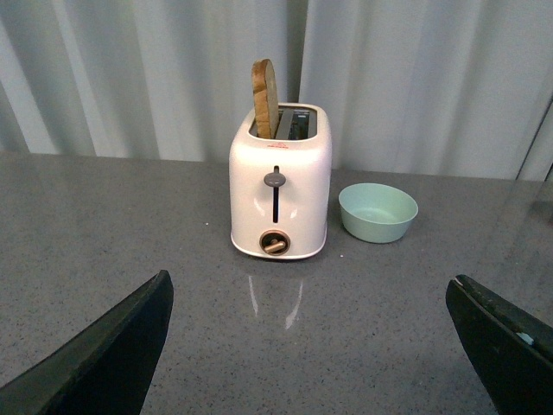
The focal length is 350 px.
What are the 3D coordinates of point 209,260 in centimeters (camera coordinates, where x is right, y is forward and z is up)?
(-9.2, 47.7, -6.6)

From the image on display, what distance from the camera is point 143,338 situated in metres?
0.082

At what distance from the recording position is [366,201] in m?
0.593

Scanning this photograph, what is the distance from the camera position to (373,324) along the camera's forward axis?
0.389m

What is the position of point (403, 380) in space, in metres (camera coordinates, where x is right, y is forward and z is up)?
(0.123, 0.330, -0.162)

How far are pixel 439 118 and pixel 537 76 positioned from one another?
167mm

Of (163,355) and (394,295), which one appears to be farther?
(394,295)

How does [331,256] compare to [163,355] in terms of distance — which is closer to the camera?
[163,355]

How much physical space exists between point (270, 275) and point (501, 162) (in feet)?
1.846

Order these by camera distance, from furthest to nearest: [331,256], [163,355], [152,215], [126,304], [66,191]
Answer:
[66,191] → [152,215] → [331,256] → [163,355] → [126,304]

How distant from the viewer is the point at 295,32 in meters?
0.606

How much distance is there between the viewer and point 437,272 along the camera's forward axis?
466 mm

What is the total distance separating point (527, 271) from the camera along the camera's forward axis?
0.469m

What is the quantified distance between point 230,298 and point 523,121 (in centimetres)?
64.0

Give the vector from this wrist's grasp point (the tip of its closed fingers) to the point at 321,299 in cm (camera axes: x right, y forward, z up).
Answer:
(4.7, 31.9, -8.5)

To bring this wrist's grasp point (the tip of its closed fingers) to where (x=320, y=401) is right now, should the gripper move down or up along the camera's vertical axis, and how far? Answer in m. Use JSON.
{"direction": "down", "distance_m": 0.151}

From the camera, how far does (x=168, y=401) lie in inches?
12.16

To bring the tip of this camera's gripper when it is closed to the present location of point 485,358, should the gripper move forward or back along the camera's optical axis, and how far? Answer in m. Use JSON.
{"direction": "back", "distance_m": 0.017}

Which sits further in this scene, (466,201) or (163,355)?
(466,201)

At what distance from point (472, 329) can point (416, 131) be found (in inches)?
26.24

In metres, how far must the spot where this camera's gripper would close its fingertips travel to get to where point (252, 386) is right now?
0.266

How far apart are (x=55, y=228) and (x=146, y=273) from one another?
0.202 meters

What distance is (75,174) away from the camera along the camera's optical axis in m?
0.705

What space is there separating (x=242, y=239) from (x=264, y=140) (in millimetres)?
133

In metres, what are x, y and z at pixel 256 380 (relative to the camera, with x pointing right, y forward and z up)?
(-0.019, 0.328, -0.161)

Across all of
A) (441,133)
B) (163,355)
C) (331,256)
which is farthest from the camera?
(441,133)

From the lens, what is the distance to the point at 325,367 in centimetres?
34.2
